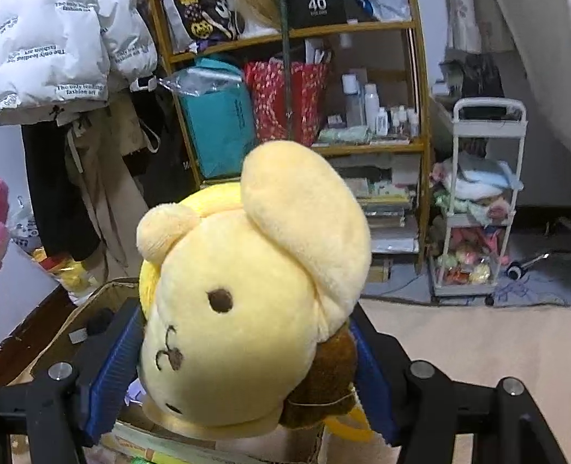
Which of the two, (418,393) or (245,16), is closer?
(418,393)

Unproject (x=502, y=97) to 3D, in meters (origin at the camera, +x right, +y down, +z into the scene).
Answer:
(0.490, -0.282, 0.586)

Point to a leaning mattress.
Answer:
(560,34)

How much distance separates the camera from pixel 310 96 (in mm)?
829

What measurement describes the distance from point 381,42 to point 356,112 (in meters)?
0.280

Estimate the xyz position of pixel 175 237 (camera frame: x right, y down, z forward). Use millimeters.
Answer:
(-32, 2, 94)

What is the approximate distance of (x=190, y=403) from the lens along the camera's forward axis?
3.66 inches

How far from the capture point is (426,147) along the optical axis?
0.820 meters

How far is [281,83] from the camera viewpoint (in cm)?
80.2

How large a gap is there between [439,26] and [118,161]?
43.20 inches

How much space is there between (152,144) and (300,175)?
1.042 metres

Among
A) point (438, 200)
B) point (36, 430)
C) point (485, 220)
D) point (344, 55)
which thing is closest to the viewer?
point (36, 430)

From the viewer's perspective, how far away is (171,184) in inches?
42.66

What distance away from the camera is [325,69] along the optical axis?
2.721 feet

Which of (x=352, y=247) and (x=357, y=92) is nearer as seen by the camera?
(x=352, y=247)

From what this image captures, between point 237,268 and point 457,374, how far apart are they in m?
0.318

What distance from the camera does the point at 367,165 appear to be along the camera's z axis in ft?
3.161

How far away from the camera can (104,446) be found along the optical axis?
25.3 centimetres

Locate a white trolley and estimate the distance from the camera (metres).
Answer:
(483,203), 0.729 metres

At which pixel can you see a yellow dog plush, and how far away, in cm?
(243, 291), 8.8 cm
